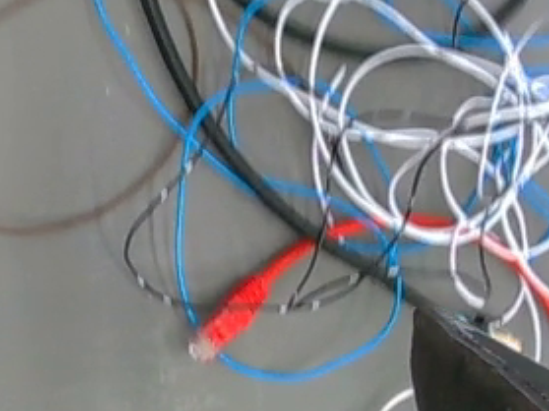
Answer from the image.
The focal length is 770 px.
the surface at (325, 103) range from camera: 0.36 m
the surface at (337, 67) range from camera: 0.37 m
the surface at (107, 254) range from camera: 0.30 m
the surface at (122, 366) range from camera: 0.30 m
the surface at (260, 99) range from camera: 0.35 m
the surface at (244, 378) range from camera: 0.33 m
